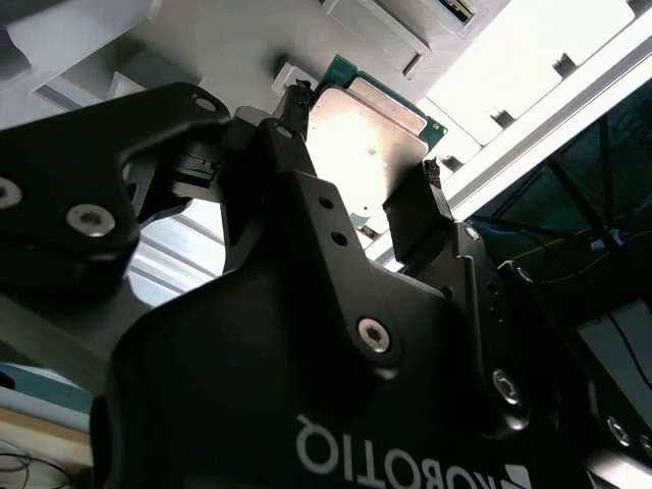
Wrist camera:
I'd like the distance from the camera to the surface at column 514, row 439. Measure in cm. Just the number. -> 7.8
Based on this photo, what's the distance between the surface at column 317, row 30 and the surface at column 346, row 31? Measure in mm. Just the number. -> 16
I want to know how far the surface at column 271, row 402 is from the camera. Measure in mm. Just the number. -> 60
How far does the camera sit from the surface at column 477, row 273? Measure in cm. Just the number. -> 10.8
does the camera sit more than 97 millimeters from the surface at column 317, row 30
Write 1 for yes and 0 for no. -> 1
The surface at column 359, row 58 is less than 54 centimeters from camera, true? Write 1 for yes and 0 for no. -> 1
